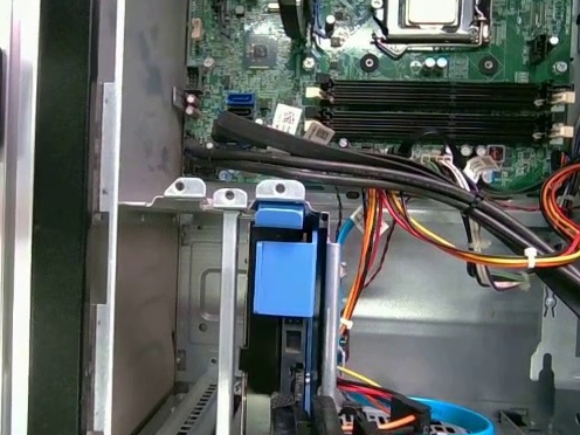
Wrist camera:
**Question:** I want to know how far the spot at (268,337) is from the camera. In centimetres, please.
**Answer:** 16.6 centimetres.

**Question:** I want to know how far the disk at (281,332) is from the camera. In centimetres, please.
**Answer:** 16.7 centimetres.

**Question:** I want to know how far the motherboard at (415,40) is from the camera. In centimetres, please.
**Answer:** 30.0 centimetres.

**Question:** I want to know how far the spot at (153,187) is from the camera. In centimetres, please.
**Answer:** 26.1 centimetres.

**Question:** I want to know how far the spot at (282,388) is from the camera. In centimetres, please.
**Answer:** 16.6 centimetres.

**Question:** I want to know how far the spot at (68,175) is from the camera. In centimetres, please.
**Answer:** 15.1 centimetres.

